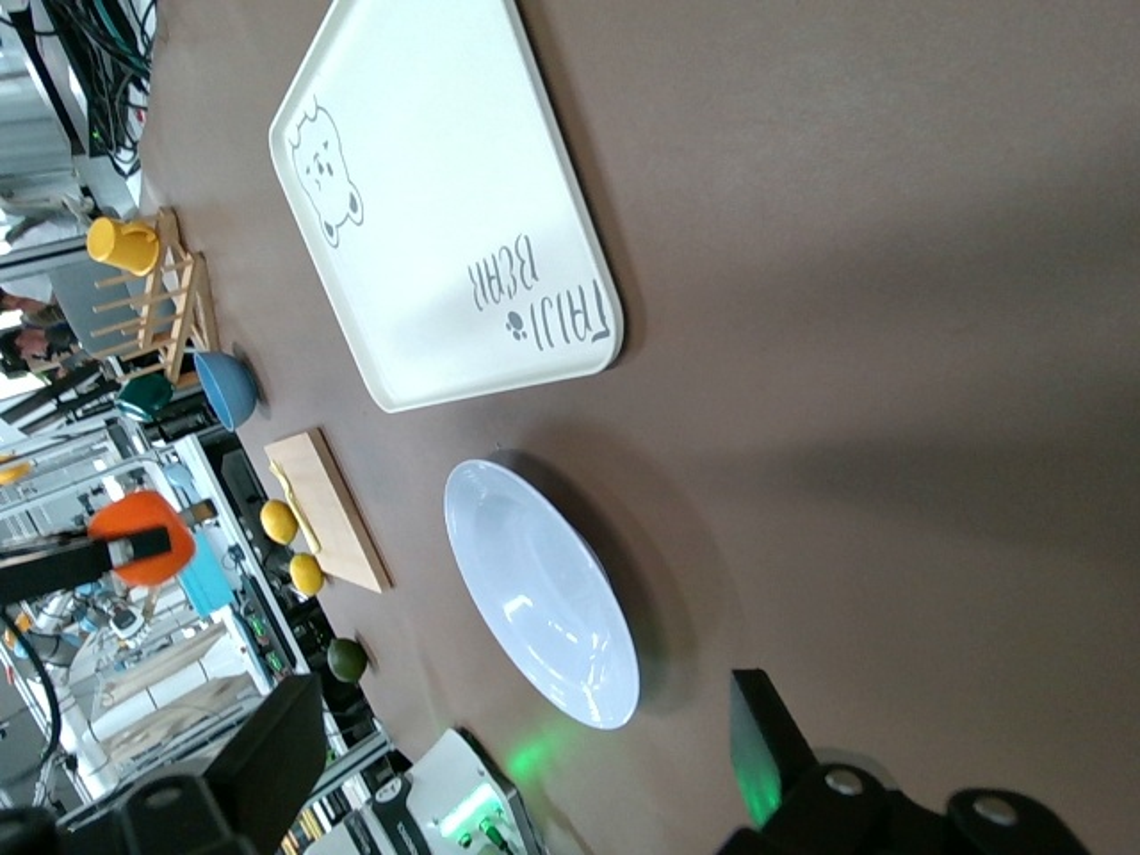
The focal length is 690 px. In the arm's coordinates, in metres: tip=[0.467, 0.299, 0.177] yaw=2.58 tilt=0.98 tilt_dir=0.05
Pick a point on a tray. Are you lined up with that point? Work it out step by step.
Tray: at (421, 161)
Going straight down, the gripper lands at: (907, 411)
Gap right in the image ≈ -0.334 m
Gap up in the image ≈ 0.030 m
Image right, in the arm's axes = (cos(yaw), sin(yaw)) = (cos(2.58), sin(2.58)) = (-0.846, 0.533)
Image up, in the arm's axes = (-sin(yaw), cos(yaw)) = (-0.533, -0.846)
Move = gap right · image right + gap up · image up = -0.334 · (-0.846, 0.533) + 0.030 · (-0.533, -0.846) = (0.267, -0.203) m
New position = tip + move = (0.467, 0.299) + (0.267, -0.203) = (0.734, 0.096) m
Distance to move = √(0.267² + (-0.203)²) = 0.335 m
Lined up (within 0.02 m)? 0.335 ≥ 0.02, so no
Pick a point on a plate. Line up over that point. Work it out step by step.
Plate: at (540, 588)
Going straight down, the gripper lands at: (907, 411)
Gap right in the image ≈ -0.228 m
Gap up in the image ≈ -0.283 m
Image right, in the arm's axes = (cos(yaw), sin(yaw)) = (cos(2.58), sin(2.58)) = (-0.846, 0.533)
Image up, in the arm's axes = (-sin(yaw), cos(yaw)) = (-0.533, -0.846)
Move = gap right · image right + gap up · image up = -0.228 · (-0.846, 0.533) + (-0.283) · (-0.533, -0.846) = (0.344, 0.118) m
New position = tip + move = (0.467, 0.299) + (0.344, 0.118) = (0.811, 0.417) m
Distance to move = √(0.344² + 0.118²) = 0.364 m
Lined up before moving (within 0.02 m)? 0.364 ≥ 0.02, so no
